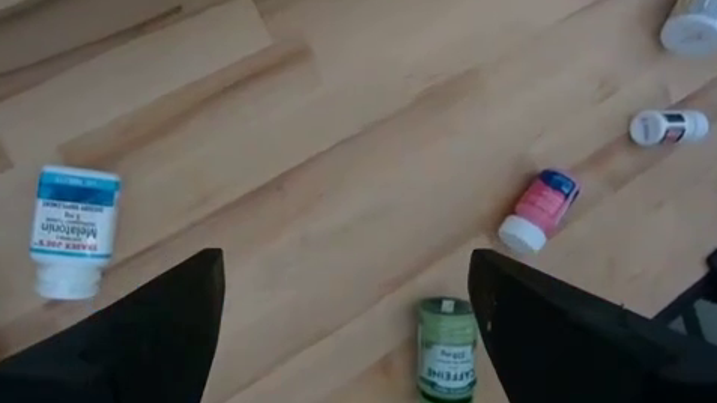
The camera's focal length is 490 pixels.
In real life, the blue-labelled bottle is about 0.083 m long.
